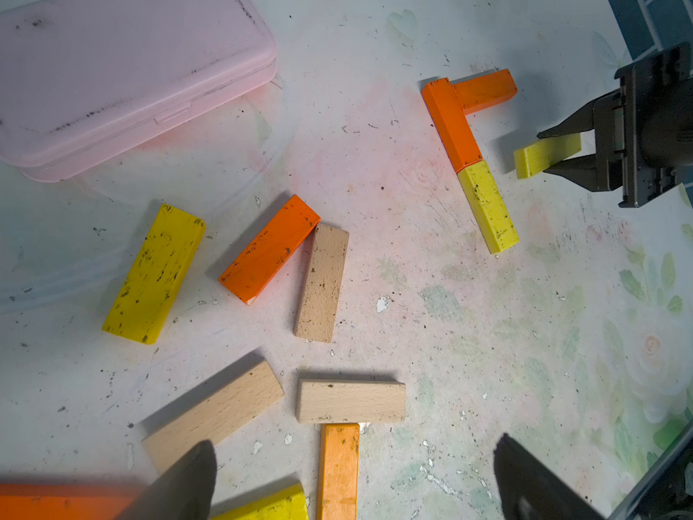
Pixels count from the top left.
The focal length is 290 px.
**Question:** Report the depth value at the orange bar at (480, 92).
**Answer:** 12.4 inches.

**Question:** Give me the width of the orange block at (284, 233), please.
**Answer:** 1.1 inches.

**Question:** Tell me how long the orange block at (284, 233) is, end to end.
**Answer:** 3.4 inches.

